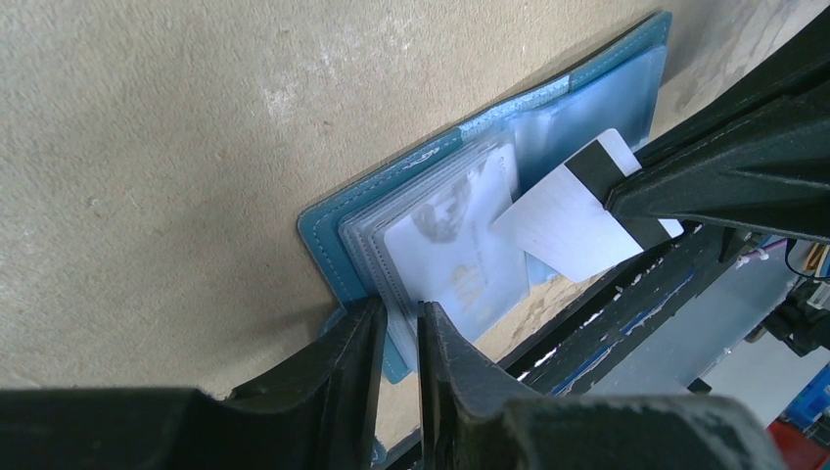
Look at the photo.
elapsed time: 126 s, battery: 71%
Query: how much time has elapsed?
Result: 126 s
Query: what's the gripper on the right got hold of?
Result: it's gripping a white card with a black stripe.
Query: Is the white card at column 568, row 220 leftward or rightward of the gripper?
Result: Right.
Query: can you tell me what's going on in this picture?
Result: black grippers are working at a blue card holder with clear plastic sleeves on a beige surface, with a white card held over it.
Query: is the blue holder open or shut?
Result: it's lying open, with its clear sleeves showing.
Query: Determine if the end effector, advanced 1.8cm along its pointing direction, would still be short of the white card at column 568, row 220. (yes/no)
Result: Yes.
